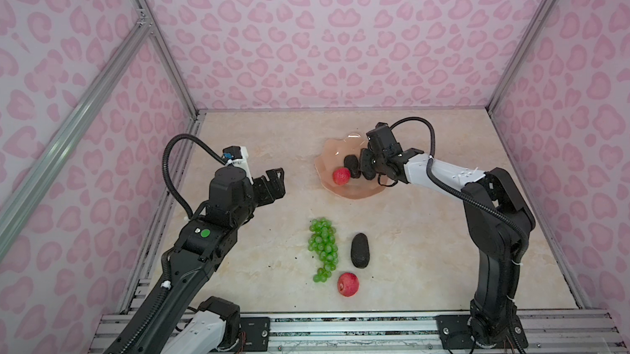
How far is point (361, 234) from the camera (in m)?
0.888
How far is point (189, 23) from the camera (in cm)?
98.7
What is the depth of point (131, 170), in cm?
90.9
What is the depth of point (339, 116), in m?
1.213
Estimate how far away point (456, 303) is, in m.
0.791
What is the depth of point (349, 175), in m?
0.984
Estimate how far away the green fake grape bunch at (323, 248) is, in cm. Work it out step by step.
True size: about 15.5 cm
Opposite edges: (318, 218), (328, 277)
Size in the image = sqrt((328 - 318)^2 + (277 - 218)^2) = 60 px
Focal length: about 310 px
Depth = focal length * true size / size in the image = 310 * 15.5 / 60 = 80.1 cm
